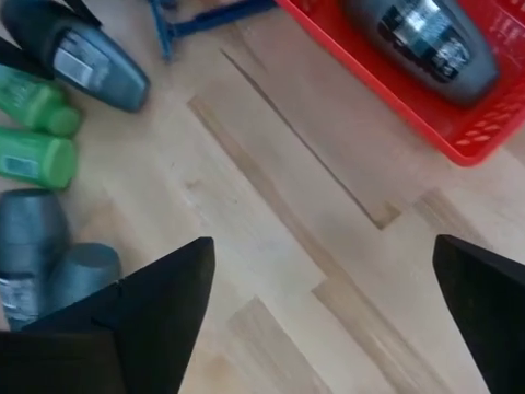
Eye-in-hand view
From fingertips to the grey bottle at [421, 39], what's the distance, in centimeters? 13.5
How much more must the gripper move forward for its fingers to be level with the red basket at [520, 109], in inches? 2.6
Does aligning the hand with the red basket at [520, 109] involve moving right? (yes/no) yes
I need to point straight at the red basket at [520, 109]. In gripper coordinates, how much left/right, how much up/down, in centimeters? right: 8.9; up: 3.6
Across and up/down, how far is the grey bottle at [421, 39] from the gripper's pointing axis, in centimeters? right: 5.3; up: 6.7
